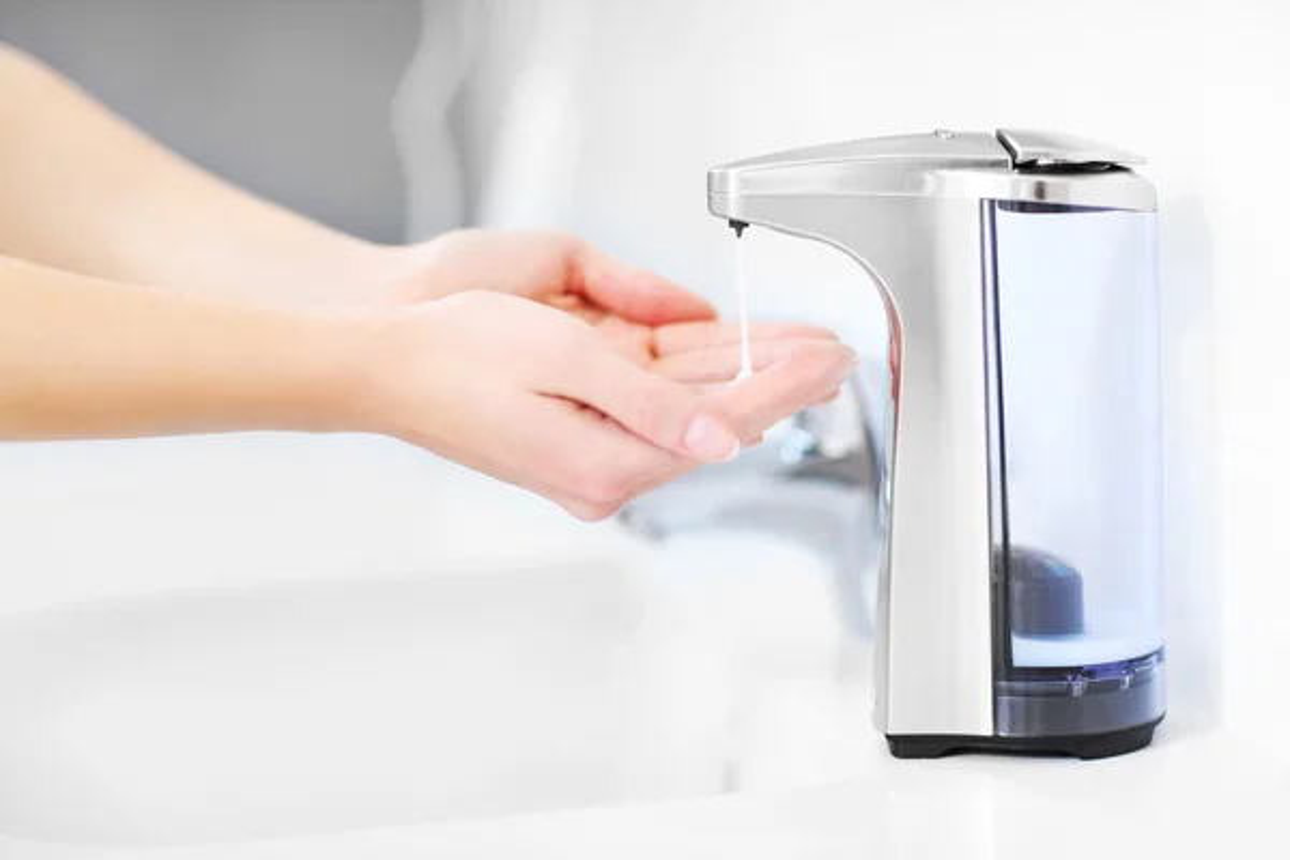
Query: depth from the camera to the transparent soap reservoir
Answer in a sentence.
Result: Measured from the camera, the transparent soap reservoir is 757 millimetres away.
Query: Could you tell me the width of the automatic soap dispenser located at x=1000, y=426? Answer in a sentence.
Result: To grasp the automatic soap dispenser located at x=1000, y=426, the gripper must open about 87 millimetres.
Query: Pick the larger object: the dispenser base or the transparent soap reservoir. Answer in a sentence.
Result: Of the dispenser base and the transparent soap reservoir, the one you would call bigger is the transparent soap reservoir.
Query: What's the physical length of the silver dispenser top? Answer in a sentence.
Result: Based on the photo, the length of the silver dispenser top is estimated at 139 millimetres.
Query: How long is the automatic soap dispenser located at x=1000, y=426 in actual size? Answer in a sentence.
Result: The real-world length of the automatic soap dispenser located at x=1000, y=426 comes to approximately 200 millimetres.
